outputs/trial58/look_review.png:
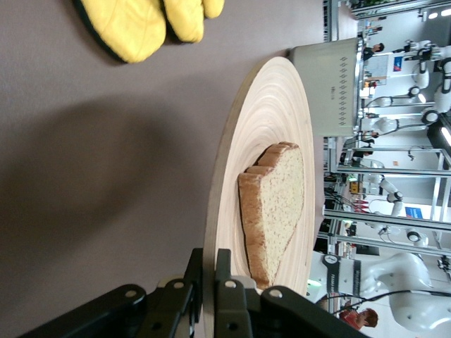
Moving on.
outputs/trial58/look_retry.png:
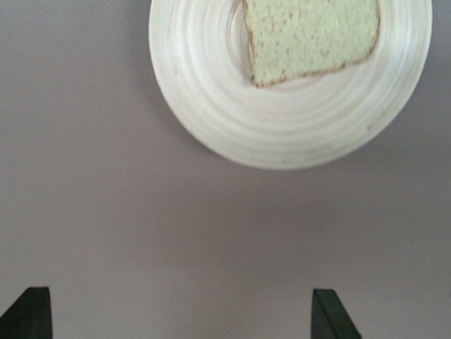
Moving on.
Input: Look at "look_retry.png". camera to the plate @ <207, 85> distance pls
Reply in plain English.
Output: The z-distance from the camera to the plate @ <207, 85> is 50.2 cm.
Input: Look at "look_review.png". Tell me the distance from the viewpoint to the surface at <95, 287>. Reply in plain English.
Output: The camera's distance to the surface at <95, 287> comes out to 23.7 cm.
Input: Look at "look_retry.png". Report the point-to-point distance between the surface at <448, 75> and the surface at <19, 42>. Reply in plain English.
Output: The vector from the surface at <448, 75> to the surface at <19, 42> has a length of 51.1 cm.
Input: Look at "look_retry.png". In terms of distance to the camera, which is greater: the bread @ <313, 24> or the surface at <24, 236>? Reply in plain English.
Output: Between the surface at <24, 236> and the bread @ <313, 24>, the one that lies farther from the camera is the surface at <24, 236>.
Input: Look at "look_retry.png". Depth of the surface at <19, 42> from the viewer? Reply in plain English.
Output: Seen from the camera, the surface at <19, 42> lies at a depth of 48.9 cm.
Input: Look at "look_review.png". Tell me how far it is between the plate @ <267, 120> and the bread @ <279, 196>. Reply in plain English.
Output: The direct distance between the plate @ <267, 120> and the bread @ <279, 196> works out to 7.2 cm.
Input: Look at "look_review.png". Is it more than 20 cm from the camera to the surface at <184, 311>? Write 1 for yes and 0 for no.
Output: 0
